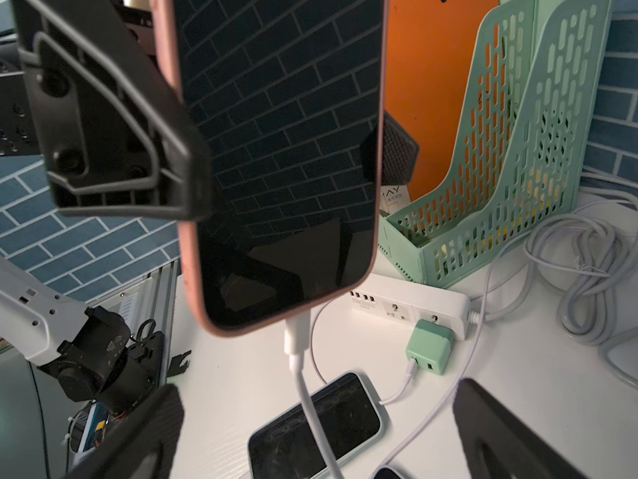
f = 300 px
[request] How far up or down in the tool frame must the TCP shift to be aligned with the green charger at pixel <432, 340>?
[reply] Shift 18 centimeters down.
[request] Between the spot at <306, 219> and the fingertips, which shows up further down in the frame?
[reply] The fingertips are further down in the frame.
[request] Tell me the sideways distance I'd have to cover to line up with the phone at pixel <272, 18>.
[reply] It comes to 1 centimeter left.
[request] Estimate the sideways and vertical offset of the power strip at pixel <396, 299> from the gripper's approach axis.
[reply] Move the gripper 11 centimeters right and 16 centimeters down.
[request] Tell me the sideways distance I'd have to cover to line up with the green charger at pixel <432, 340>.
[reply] It comes to 14 centimeters right.
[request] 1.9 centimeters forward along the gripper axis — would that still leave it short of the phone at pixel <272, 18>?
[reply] yes
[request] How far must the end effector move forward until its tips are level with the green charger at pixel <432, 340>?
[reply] 19 centimeters ahead.
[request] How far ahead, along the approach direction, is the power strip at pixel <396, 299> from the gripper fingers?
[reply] The power strip at pixel <396, 299>: 23 centimeters.
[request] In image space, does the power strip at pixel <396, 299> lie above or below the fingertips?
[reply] In the image, the power strip at pixel <396, 299> is above the fingertips.
